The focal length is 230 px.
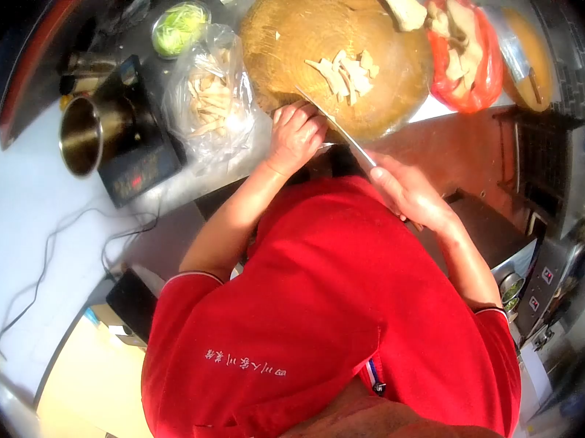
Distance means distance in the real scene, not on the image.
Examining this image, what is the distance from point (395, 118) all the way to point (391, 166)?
0.158m

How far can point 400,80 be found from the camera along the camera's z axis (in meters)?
0.345

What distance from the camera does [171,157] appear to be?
482 millimetres

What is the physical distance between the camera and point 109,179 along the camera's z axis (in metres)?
0.504

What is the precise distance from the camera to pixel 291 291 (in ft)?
0.749

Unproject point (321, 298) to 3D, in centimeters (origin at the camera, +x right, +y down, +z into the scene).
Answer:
(2.9, 8.0, 21.5)

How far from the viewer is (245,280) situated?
10.10 inches

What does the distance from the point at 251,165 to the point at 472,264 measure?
50.3cm

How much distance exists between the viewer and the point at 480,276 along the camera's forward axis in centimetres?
25.7

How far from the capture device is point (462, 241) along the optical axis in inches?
10.45

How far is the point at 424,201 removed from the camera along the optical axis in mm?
274

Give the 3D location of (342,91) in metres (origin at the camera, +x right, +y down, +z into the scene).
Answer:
(0.091, -0.236, 0.362)

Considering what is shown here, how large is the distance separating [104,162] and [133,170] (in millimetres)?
127

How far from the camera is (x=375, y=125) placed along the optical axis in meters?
0.392

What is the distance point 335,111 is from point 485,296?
1.406ft

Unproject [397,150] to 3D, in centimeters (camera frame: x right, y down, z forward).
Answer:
(67.0, -44.6, 128.7)
